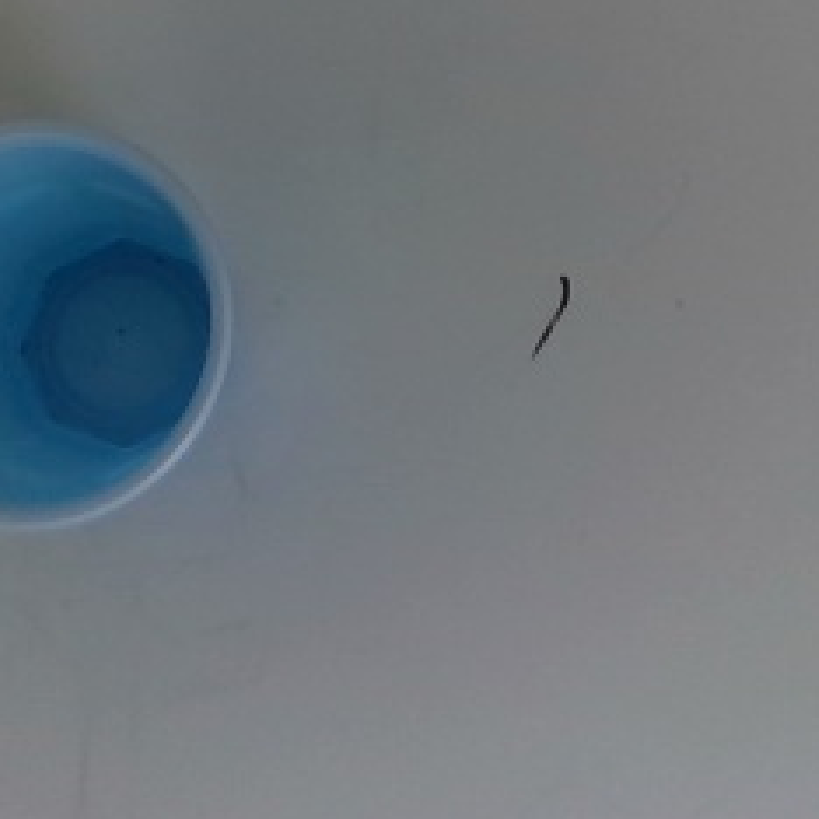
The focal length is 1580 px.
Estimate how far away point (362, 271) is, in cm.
34.9
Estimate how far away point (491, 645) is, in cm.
33.5
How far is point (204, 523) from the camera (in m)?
0.345
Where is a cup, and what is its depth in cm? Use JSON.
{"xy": [36, 320], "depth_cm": 35.2}
